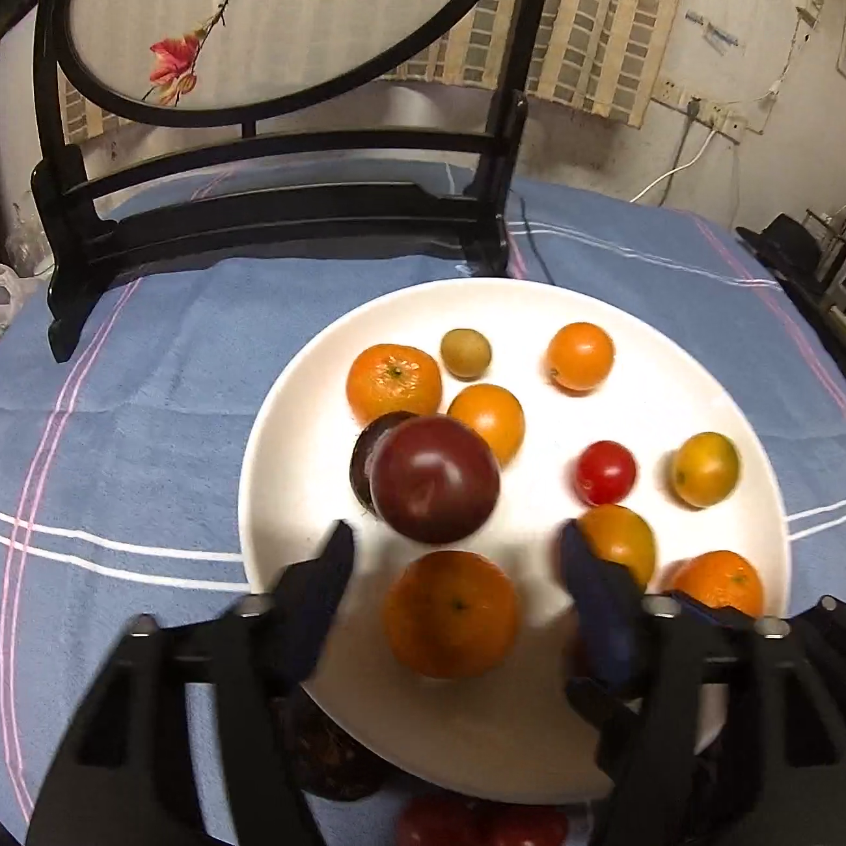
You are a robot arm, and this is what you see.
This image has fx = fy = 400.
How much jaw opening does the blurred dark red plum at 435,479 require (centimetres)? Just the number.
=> 3.8
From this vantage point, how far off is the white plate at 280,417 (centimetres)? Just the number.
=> 15.2
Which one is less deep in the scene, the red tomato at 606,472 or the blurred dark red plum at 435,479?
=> blurred dark red plum
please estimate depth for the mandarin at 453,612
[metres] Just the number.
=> 0.108
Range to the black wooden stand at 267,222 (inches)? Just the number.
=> 9.2
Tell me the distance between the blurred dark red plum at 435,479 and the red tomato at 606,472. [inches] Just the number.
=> 3.3
